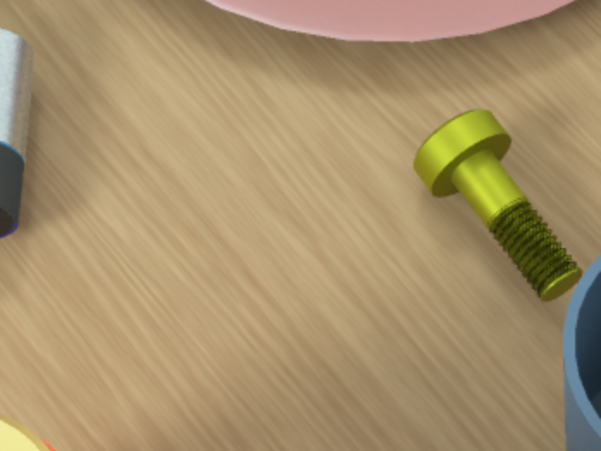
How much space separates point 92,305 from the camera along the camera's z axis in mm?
521

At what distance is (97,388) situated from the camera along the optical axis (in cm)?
51.0

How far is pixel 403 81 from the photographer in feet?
1.815

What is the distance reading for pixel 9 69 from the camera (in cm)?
52.6

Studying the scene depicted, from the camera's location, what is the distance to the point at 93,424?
505 millimetres

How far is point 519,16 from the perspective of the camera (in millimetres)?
544
